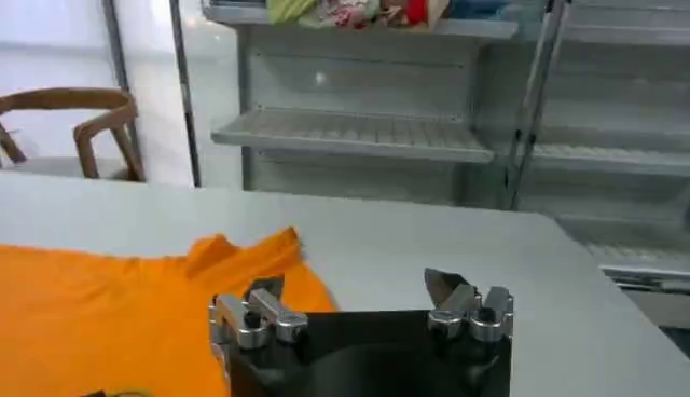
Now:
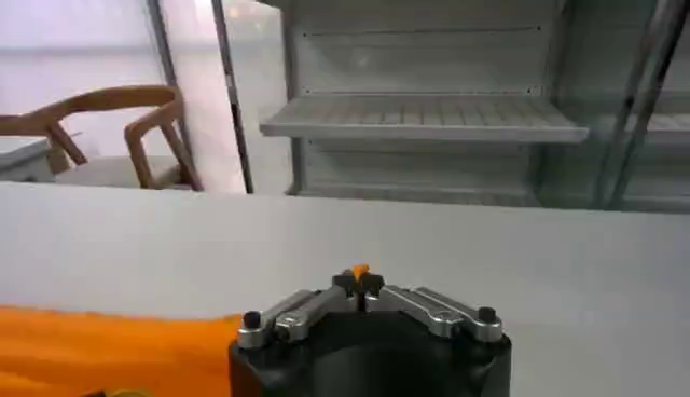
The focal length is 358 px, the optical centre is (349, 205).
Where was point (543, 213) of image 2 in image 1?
[429, 209]
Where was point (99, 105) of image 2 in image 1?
[44, 104]
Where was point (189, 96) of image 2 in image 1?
[141, 102]
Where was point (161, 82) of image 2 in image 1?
[113, 86]
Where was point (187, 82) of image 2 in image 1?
[140, 88]
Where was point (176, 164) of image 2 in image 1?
[125, 167]
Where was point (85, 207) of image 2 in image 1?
[48, 193]
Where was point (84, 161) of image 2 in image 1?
[23, 159]
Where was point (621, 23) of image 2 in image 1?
[514, 70]
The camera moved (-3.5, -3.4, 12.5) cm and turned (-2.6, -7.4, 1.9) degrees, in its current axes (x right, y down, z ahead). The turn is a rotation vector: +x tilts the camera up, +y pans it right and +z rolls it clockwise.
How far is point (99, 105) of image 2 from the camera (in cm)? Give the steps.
In image 1: (44, 104)
Lens distortion: small
Without the rotation = (44, 104) rotated by (2.6, 7.4, -1.9) degrees = (110, 105)
Parallax in x = 110 - 99 = 11 px
Pixels from centre = 110 - 349 = -239 px
Depth = (focal length · move right - pixels from centre · move ahead) / parallax = (358 · (-3.5) - (-239) · 12.5) / 11 = (-1253 - (-2987.5)) / 11 = 1734.5 / 11 = 157.7 cm
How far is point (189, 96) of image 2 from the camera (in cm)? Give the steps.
In image 1: (141, 102)
Lens distortion: small
Without the rotation = (141, 102) rotated by (2.6, 7.4, -1.9) degrees = (193, 97)
Parallax in x = 193 - 189 = 4 px, too small to triangulate
Depth ≈ 173.7 cm
